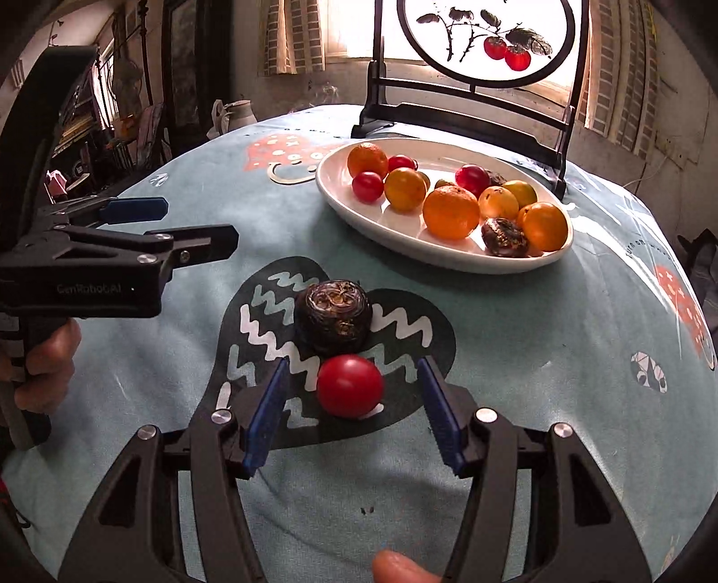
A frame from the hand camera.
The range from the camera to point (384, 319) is 0.162 m.
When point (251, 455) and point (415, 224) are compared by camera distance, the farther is point (415, 224).
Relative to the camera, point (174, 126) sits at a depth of 1.278 m.
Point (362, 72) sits 0.879 m from the camera.
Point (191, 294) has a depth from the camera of 0.178 m.
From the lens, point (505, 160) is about 0.386 m away.
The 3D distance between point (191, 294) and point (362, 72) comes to 1.161 m.
